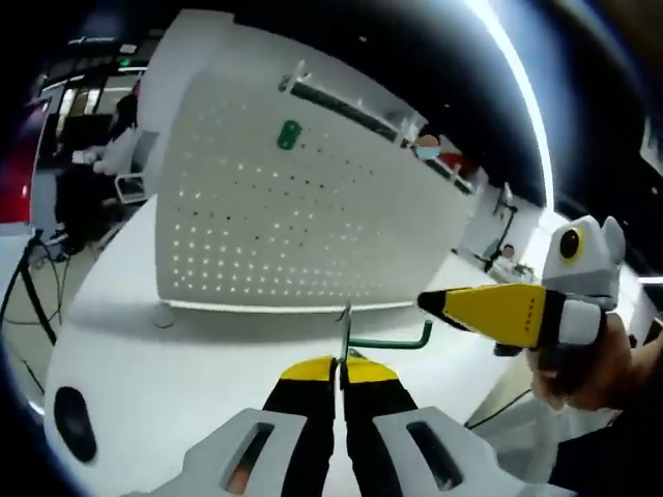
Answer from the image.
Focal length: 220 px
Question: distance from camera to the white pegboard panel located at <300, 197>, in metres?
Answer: Around 0.331 m.

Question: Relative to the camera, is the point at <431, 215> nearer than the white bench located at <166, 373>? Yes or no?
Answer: No.

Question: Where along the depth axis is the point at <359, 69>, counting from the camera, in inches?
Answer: Around 90.6 in.

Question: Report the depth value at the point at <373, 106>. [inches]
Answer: Around 105.3 in.

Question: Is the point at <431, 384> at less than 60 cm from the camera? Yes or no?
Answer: Yes.

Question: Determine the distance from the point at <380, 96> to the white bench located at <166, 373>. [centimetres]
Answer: Around 360.1 cm.

